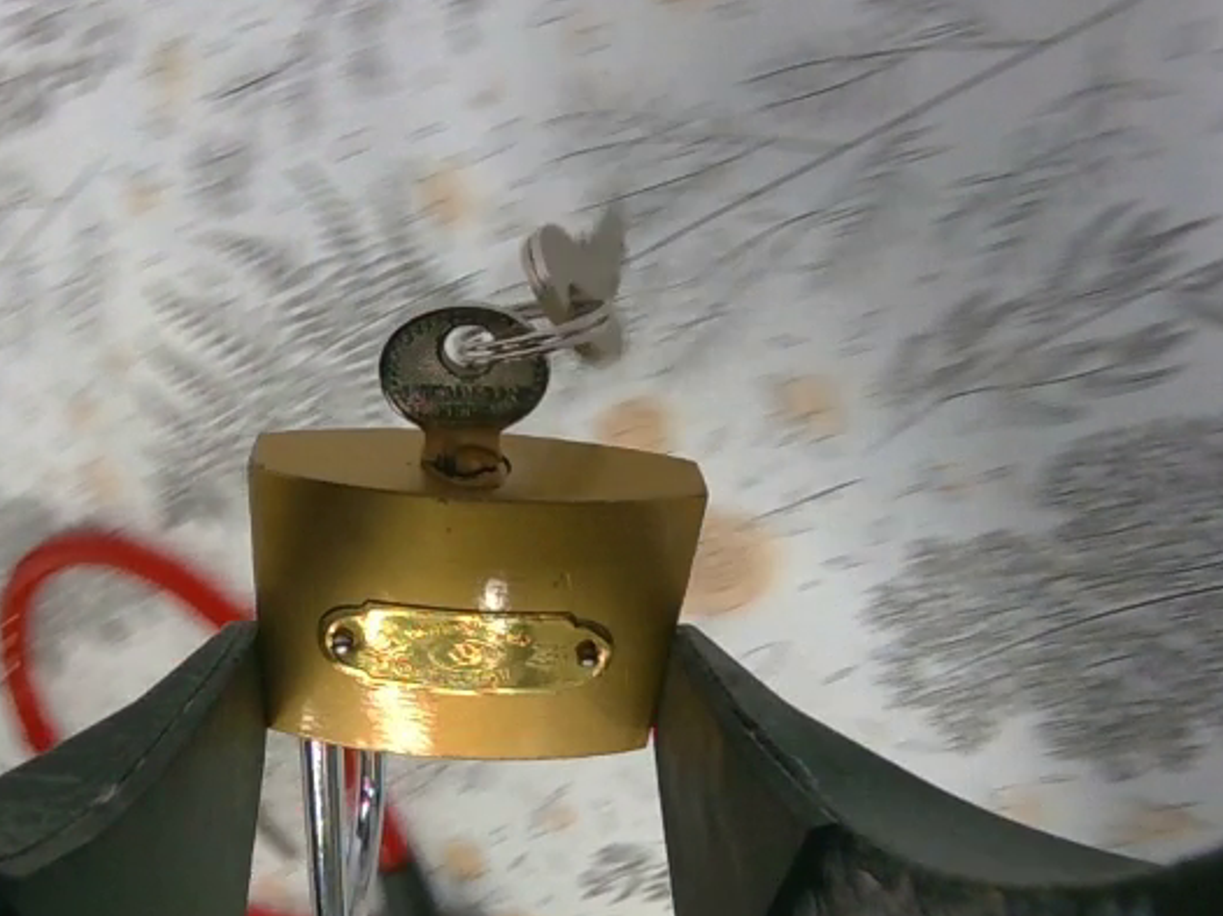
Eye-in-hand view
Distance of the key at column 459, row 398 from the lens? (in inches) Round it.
5in
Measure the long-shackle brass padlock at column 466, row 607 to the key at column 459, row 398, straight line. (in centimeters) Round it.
3cm
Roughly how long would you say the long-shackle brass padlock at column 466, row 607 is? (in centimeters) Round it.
6cm
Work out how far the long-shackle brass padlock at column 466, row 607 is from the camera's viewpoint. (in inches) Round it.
5in
